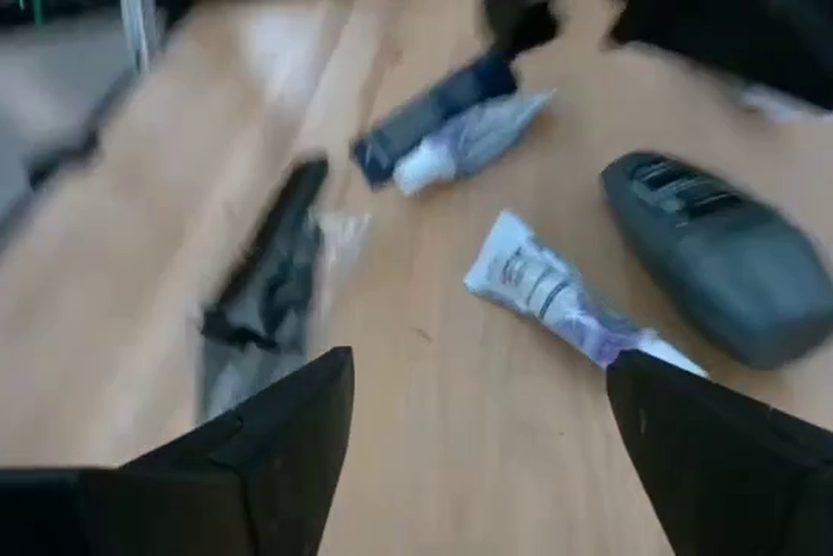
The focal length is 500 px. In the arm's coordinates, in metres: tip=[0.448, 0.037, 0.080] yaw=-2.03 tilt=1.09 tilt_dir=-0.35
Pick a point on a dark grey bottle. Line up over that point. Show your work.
Dark grey bottle: pixel (722, 257)
Going straight down, the gripper lands at: (513, 487)
Gap right in the picture ≈ 0.076 m
Gap up in the picture ≈ 0.052 m
Picture right, in the arm's axes = (cos(yaw), sin(yaw)) = (cos(-2.03), sin(-2.03)) = (-0.443, -0.896)
Picture up, in the arm's axes = (-sin(yaw), cos(yaw)) = (0.896, -0.443)
Move = gap right · picture right + gap up · picture up = 0.076 · (-0.443, -0.896) + 0.052 · (0.896, -0.443) = (0.013, -0.091) m
Goal = tip + move = (0.448, 0.037) + (0.013, -0.091) = (0.461, -0.054) m
Length of the move = √(0.013² + (-0.091)²) = 0.092 m
Already lined up (within 0.02 m)? 0.092 ≥ 0.02, so no
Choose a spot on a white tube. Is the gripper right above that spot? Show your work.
White tube: pixel (548, 291)
Going straight down, the gripper lands at: (513, 487)
Gap right in the picture ≈ 0.022 m
Gap up in the picture ≈ 0.060 m
Picture right, in the arm's axes = (cos(yaw), sin(yaw)) = (cos(-2.03), sin(-2.03)) = (-0.443, -0.896)
Picture up, in the arm's axes = (-sin(yaw), cos(yaw)) = (0.896, -0.443)
Move = gap right · picture right + gap up · picture up = 0.022 · (-0.443, -0.896) + 0.060 · (0.896, -0.443) = (0.044, -0.046) m
Goal = tip + move = (0.448, 0.037) + (0.044, -0.046) = (0.492, -0.009) m
Length of the move = √(0.044² + (-0.046)²) = 0.064 m
Lined up (within 0.02 m)? 0.064 ≥ 0.02, so no
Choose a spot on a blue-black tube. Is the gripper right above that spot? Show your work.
Blue-black tube: pixel (441, 113)
Going straight down, the gripper lands at: (513, 487)
Gap right in the picture ≈ -0.015 m
Gap up in the picture ≈ 0.183 m
Picture right, in the arm's axes = (cos(yaw), sin(yaw)) = (cos(-2.03), sin(-2.03)) = (-0.443, -0.896)
Picture up, in the arm's axes = (-sin(yaw), cos(yaw)) = (0.896, -0.443)
Move = gap right · picture right + gap up · picture up = -0.015 · (-0.443, -0.896) + 0.183 · (0.896, -0.443) = (0.171, -0.068) m
Goal = tip + move = (0.448, 0.037) + (0.171, -0.068) = (0.619, -0.031) m
Length of the move = √(0.171² + (-0.068)²) = 0.184 m
Lined up (within 0.02 m)? 0.184 ≥ 0.02, so no
